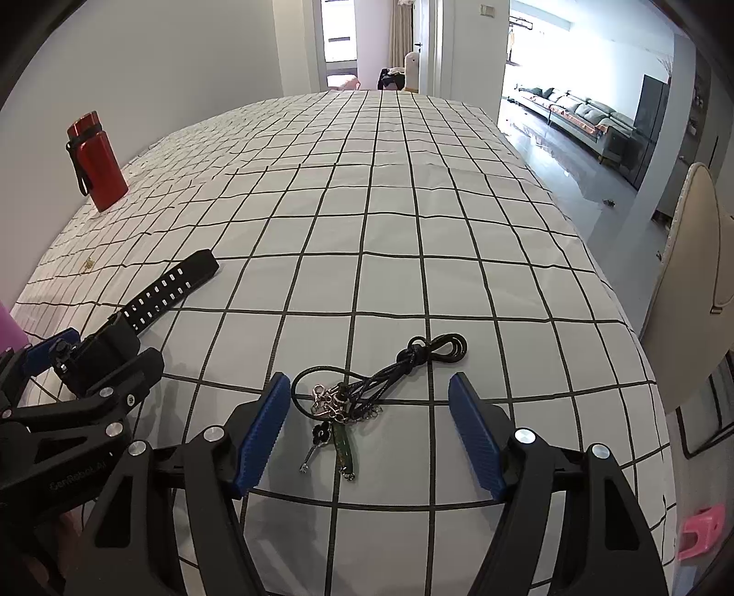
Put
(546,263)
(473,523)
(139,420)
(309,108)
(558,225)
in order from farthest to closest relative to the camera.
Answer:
(309,108)
(558,225)
(546,263)
(139,420)
(473,523)

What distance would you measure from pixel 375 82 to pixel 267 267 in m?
5.726

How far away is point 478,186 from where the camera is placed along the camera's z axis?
23.9cm

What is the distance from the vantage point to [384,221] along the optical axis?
202 mm

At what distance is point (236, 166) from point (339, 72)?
5.753 metres

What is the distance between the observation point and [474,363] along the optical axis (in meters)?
0.131

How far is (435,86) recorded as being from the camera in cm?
146.0

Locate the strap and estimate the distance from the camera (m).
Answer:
(170, 289), 0.155 m

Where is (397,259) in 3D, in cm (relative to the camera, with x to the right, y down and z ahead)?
(1.8, -3.4, 17.6)

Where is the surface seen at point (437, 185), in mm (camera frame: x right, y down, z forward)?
(64, -117, 236)

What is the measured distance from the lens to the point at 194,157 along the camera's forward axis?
0.362 m

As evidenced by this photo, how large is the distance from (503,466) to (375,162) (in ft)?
0.964

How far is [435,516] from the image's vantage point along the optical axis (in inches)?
3.52

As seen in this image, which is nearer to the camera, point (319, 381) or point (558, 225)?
point (319, 381)

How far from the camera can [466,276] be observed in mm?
166

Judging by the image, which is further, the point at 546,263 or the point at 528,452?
the point at 546,263

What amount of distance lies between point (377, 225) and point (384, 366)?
111mm

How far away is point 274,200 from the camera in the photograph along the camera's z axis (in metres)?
0.231
